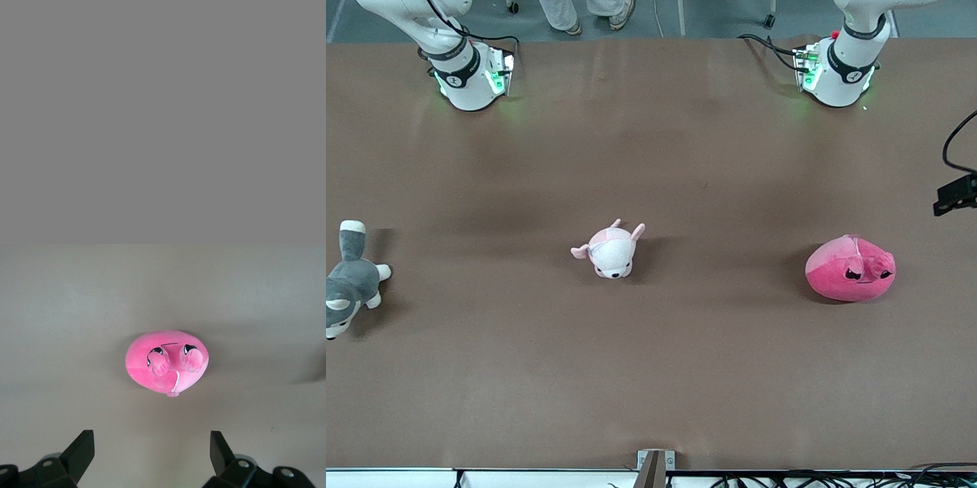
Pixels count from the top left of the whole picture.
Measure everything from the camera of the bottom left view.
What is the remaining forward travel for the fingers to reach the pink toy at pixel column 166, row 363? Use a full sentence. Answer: Along the gripper's pointing direction, the pink toy at pixel column 166, row 363 lies ahead of the fingertips by 18.4 centimeters.
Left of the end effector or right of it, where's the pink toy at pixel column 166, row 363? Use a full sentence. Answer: From the hand's current position, the pink toy at pixel column 166, row 363 is to the right.
